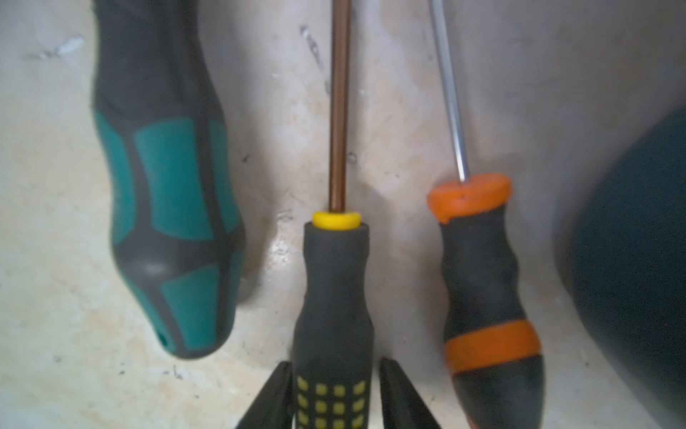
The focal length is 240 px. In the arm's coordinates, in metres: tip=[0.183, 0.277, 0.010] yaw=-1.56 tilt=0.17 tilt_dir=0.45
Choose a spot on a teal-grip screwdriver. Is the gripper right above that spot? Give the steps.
Teal-grip screwdriver: at (177, 224)
Going straight down, the gripper lands at: (339, 364)
Error right in the picture ≈ -0.035 m
Error up in the picture ≈ 0.061 m
Picture right, in the arm's axes = (cos(yaw), sin(yaw)) = (cos(-1.56), sin(-1.56)) = (0.011, -1.000)
Picture up, in the arm's axes = (-sin(yaw), cos(yaw)) = (1.000, 0.011)
Move = error right * picture right + error up * picture up = -0.035 * (0.011, -1.000) + 0.061 * (1.000, 0.011) = (0.061, 0.036) m
Goal = tip + move = (0.183, 0.277) + (0.061, 0.036) = (0.244, 0.313) m
Length of the move = sqrt(0.061^2 + 0.036^2) = 0.071 m
Lined up (within 0.02 m)? 0.071 >= 0.02, so no
